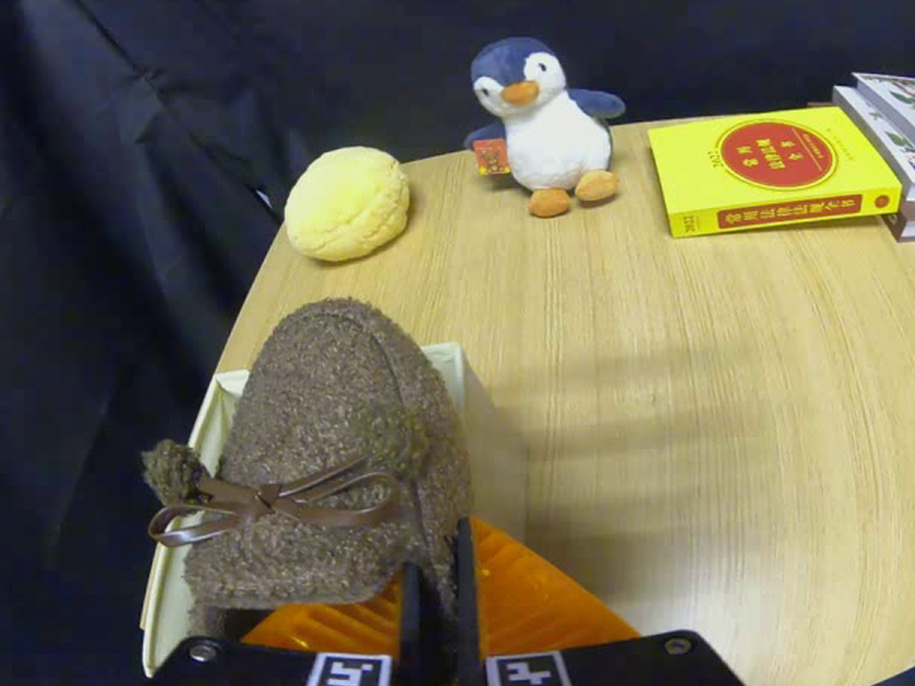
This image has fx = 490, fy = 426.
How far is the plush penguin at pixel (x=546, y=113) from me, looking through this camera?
469 mm
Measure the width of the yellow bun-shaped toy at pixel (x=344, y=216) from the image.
152 mm
